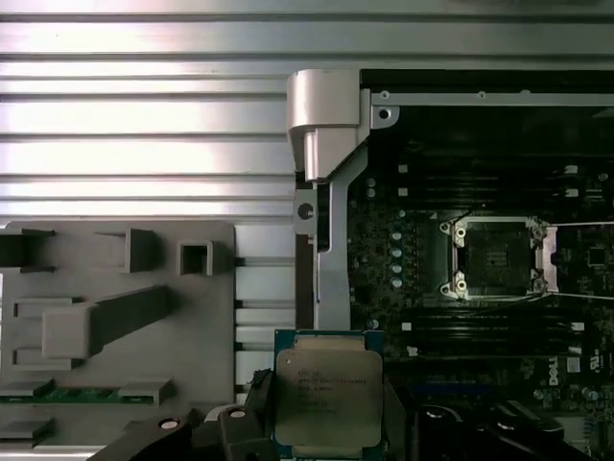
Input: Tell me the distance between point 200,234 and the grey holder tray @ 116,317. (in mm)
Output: 121
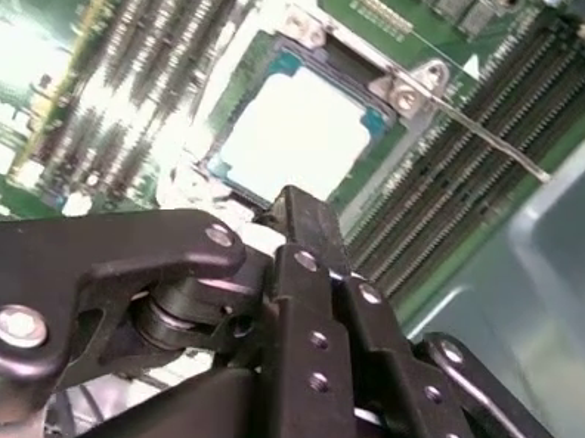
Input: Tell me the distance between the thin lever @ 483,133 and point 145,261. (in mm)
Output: 165
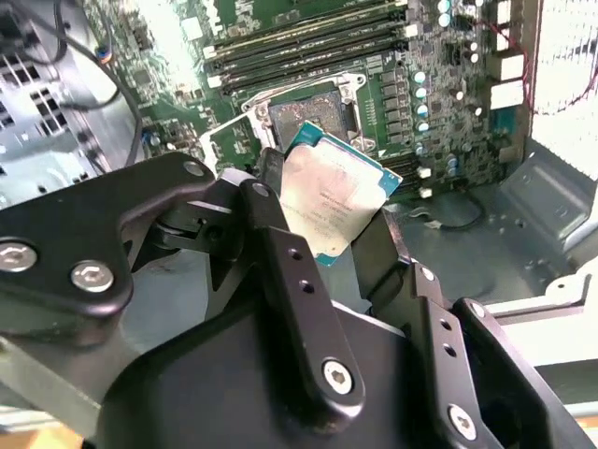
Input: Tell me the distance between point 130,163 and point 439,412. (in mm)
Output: 282
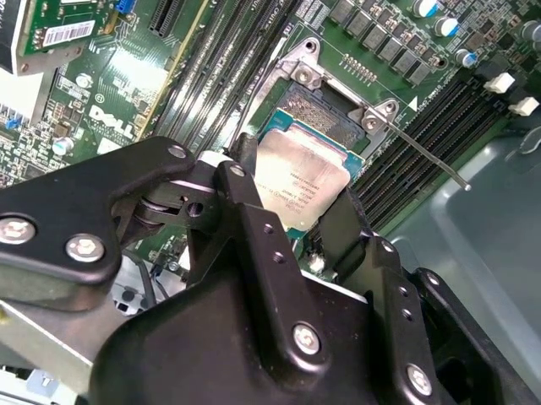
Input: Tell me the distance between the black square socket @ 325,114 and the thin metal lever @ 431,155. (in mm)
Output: 67
